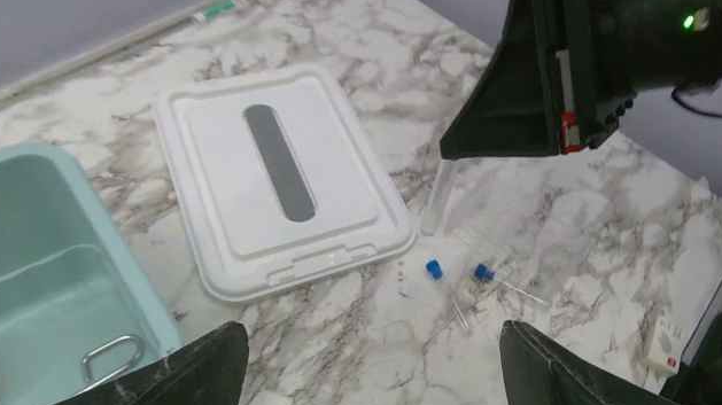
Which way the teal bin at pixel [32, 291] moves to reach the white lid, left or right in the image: right.
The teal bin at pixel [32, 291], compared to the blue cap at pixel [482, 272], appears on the left side in the image.
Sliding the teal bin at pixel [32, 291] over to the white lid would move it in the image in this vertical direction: up.
